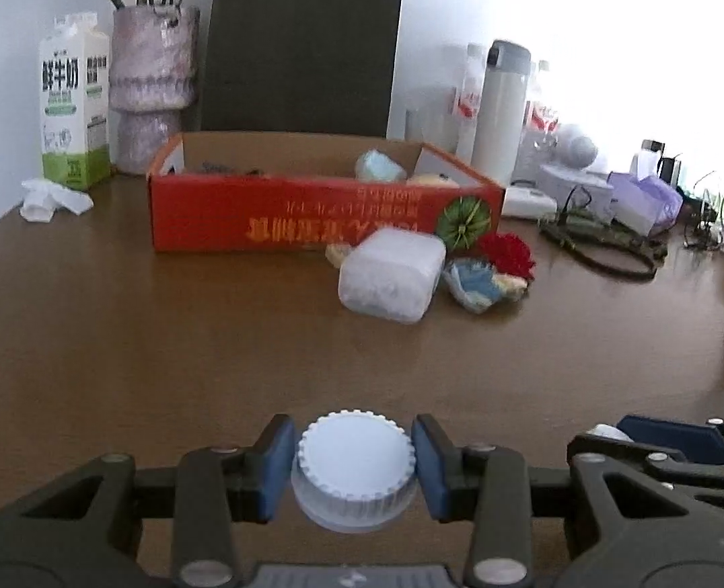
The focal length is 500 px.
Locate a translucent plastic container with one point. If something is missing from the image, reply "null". (x=392, y=275)
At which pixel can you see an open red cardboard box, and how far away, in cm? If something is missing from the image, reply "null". (x=321, y=215), 43.5 centimeters
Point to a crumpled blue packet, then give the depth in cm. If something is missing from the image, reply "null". (x=478, y=283), 39.5 centimeters
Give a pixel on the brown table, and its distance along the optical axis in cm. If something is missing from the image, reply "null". (x=158, y=337), 31.0 centimeters
